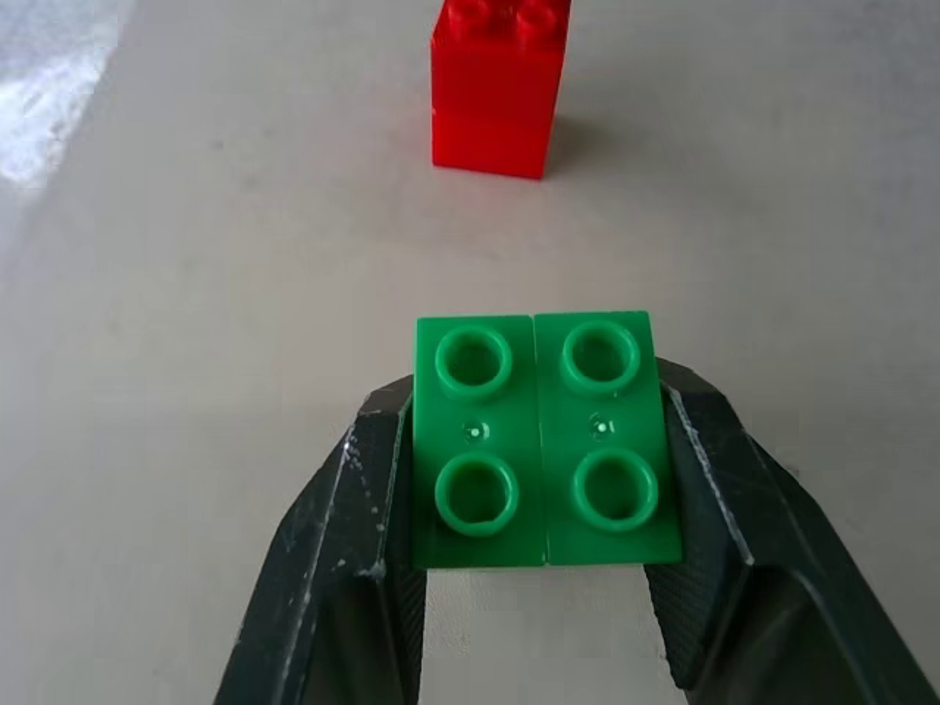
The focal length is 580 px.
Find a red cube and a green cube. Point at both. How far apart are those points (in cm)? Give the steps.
Red cube: pixel (498, 82), depth ≈ 13.9 cm
Green cube: pixel (544, 438), depth ≈ 7.6 cm
Offset across the image ≈ 7.7 cm
Depth offset = 13.9 − 7.6 = 6.3 cm
Total distance = √(offset across the image² + depth offset²) = √(7.7² + 6.3²) = 9.9 cm
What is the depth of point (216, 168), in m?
0.158
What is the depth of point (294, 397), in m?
0.125
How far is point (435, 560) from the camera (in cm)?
7.2
